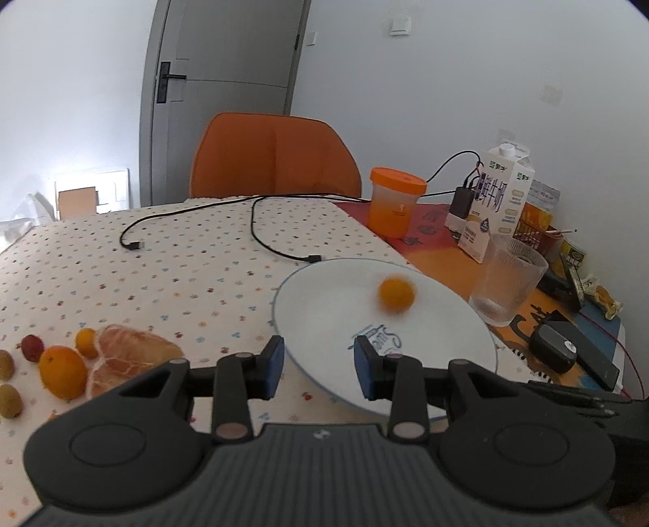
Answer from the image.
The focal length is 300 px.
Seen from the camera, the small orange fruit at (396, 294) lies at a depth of 0.294 m.
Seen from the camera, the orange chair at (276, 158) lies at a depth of 0.781 m.
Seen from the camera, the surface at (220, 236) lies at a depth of 0.412 m.
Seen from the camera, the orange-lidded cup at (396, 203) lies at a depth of 0.487 m.
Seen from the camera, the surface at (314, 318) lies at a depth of 0.276 m.
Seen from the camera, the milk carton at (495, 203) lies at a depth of 0.451 m.
